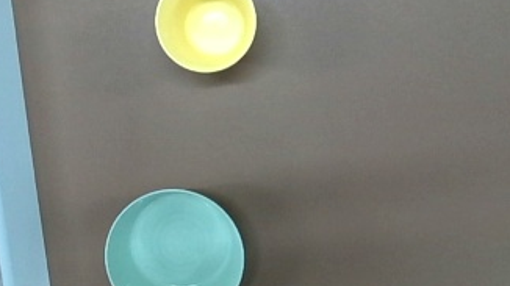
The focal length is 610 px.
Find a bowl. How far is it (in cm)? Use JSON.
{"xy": [174, 257], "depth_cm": 56.3}
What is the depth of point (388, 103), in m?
0.539
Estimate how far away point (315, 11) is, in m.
0.533
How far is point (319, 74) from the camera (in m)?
0.539
